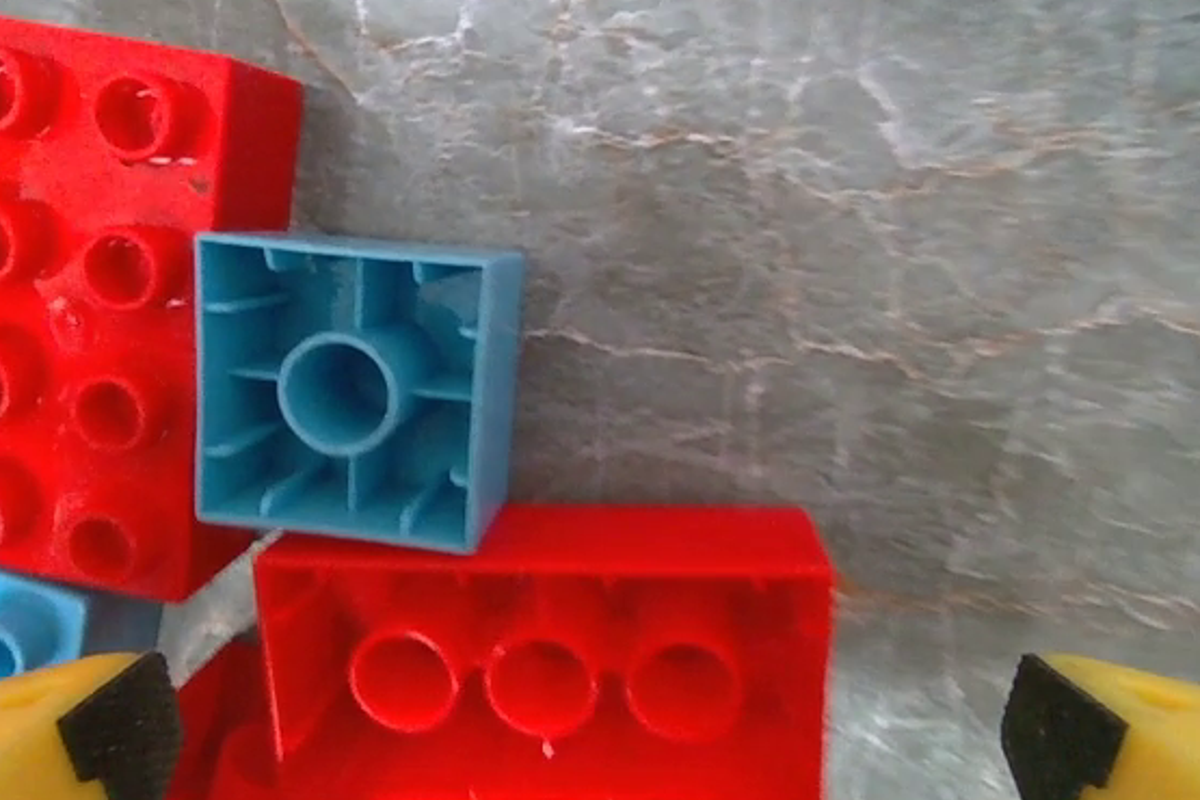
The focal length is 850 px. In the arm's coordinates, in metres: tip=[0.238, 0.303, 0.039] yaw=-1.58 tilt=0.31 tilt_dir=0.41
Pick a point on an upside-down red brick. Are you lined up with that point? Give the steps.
Upside-down red brick: pixel (545, 664)
Where the gripper would land: (591, 684)
Offset right in the image ≈ -0.006 m
Offset up in the image ≈ 0.001 m
Image right, in the arm's axes = (cos(yaw), sin(yaw)) = (cos(-1.58), sin(-1.58)) = (-0.009, -1.000)
Image up, in the arm's axes = (-sin(yaw), cos(yaw)) = (1.000, -0.009)
Move = offset right × image right + offset up × image up = -0.006 × (-0.009, -1.000) + 0.001 × (1.000, -0.009) = (0.001, 0.006) m
New position = tip + move = (0.238, 0.303) + (0.001, 0.006) = (0.239, 0.309) m
Distance to move = √(0.001² + 0.006²) = 0.006 m
Lined up (within 0.02 m)? 0.006 < 0.02, so yes
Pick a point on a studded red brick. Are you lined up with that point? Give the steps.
Studded red brick: pixel (81, 297)
Where the gripper would land: (591, 684)
Offset right in the image ≈ -0.057 m
Offset up in the image ≈ 0.043 m
Image right, in the arm's axes = (cos(yaw), sin(yaw)) = (cos(-1.58), sin(-1.58)) = (-0.009, -1.000)
Image up, in the arm's axes = (-sin(yaw), cos(yaw)) = (1.000, -0.009)
Move = offset right × image right + offset up × image up = -0.057 × (-0.009, -1.000) + 0.043 × (1.000, -0.009) = (0.044, 0.057) m
New position = tip + move = (0.238, 0.303) + (0.044, 0.057) = (0.282, 0.360) m
Distance to move = √(0.044² + 0.057²) = 0.072 m
Lined up (within 0.02 m)? 0.072 ≥ 0.02, so no
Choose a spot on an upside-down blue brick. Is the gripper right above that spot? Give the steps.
Upside-down blue brick: pixel (351, 394)
Where the gripper would land: (591, 684)
Offset right in the image ≈ -0.028 m
Offset up in the image ≈ 0.032 m
Image right, in the arm's axes = (cos(yaw), sin(yaw)) = (cos(-1.58), sin(-1.58)) = (-0.009, -1.000)
Image up, in the arm's axes = (-sin(yaw), cos(yaw)) = (1.000, -0.009)
Move = offset right × image right + offset up × image up = -0.028 × (-0.009, -1.000) + 0.032 × (1.000, -0.009) = (0.032, 0.028) m
New position = tip + move = (0.238, 0.303) + (0.032, 0.028) = (0.270, 0.331) m
Distance to move = √(0.032² + 0.028²) = 0.043 m
Lined up (within 0.02 m)? 0.043 ≥ 0.02, so no
